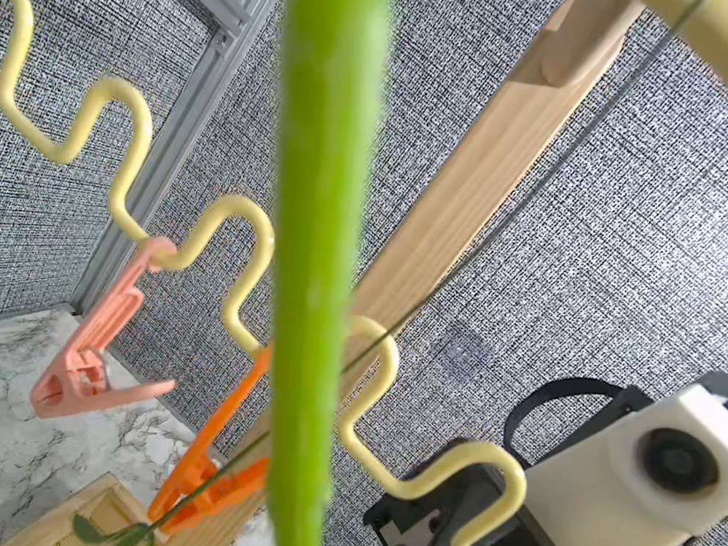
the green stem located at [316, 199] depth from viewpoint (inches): 1.7
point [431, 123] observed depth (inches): 26.7
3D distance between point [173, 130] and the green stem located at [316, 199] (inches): 28.8
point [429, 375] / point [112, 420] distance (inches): 17.2
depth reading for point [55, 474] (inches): 17.9
